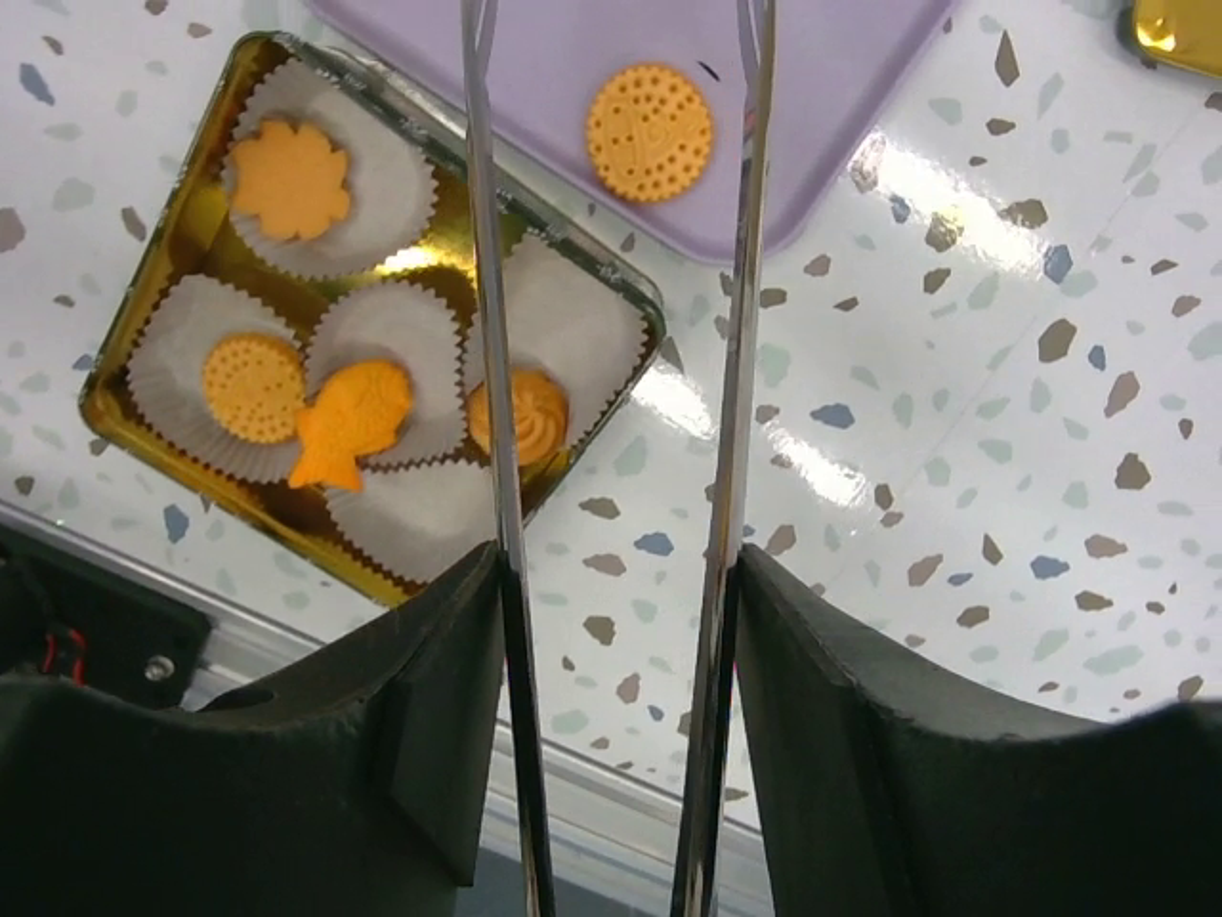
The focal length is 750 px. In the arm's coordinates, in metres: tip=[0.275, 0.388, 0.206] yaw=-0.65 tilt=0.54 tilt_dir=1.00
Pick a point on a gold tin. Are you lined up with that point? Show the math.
Gold tin: pixel (193, 239)
Spot straight below the gripper: (639, 394)
Error right in the picture: about -0.168 m
Error up in the picture: about 0.054 m
Picture right, in the arm's axes = (cos(yaw), sin(yaw)) = (cos(-0.65), sin(-0.65)) = (0.796, -0.605)
Picture up, in the arm's axes = (-sin(yaw), cos(yaw)) = (0.605, 0.796)
Move = error right * picture right + error up * picture up = -0.168 * (0.796, -0.605) + 0.054 * (0.605, 0.796) = (-0.101, 0.145) m
New position = tip + move = (0.275, 0.388) + (-0.101, 0.145) = (0.174, 0.533) m
Distance to move = sqrt((-0.101)^2 + 0.145^2) = 0.177 m
Lined up (within 0.02 m)? 0.177 >= 0.02, so no
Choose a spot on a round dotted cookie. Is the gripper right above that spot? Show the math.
Round dotted cookie: pixel (652, 119)
Spot straight below the gripper: (639, 394)
Error right in the picture: about 0.003 m
Error up in the picture: about 0.097 m
Picture right, in the arm's axes = (cos(yaw), sin(yaw)) = (cos(-0.65), sin(-0.65)) = (0.796, -0.605)
Picture up, in the arm's axes = (-sin(yaw), cos(yaw)) = (0.605, 0.796)
Move = error right * picture right + error up * picture up = 0.003 * (0.796, -0.605) + 0.097 * (0.605, 0.796) = (0.061, 0.075) m
New position = tip + move = (0.275, 0.388) + (0.061, 0.075) = (0.336, 0.463) m
Distance to move = sqrt(0.061^2 + 0.075^2) = 0.097 m
Lined up (within 0.02 m)? 0.097 >= 0.02, so no
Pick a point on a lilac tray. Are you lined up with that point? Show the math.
Lilac tray: pixel (846, 52)
Spot straight below the gripper: (639, 394)
Error right in the picture: about 0.074 m
Error up in the picture: about 0.120 m
Picture right, in the arm's axes = (cos(yaw), sin(yaw)) = (cos(-0.65), sin(-0.65)) = (0.796, -0.605)
Picture up, in the arm's axes = (-sin(yaw), cos(yaw)) = (0.605, 0.796)
Move = error right * picture right + error up * picture up = 0.074 * (0.796, -0.605) + 0.120 * (0.605, 0.796) = (0.132, 0.051) m
New position = tip + move = (0.275, 0.388) + (0.132, 0.051) = (0.407, 0.439) m
Distance to move = sqrt(0.132^2 + 0.051^2) = 0.142 m
Lined up (within 0.02 m)? 0.142 >= 0.02, so no
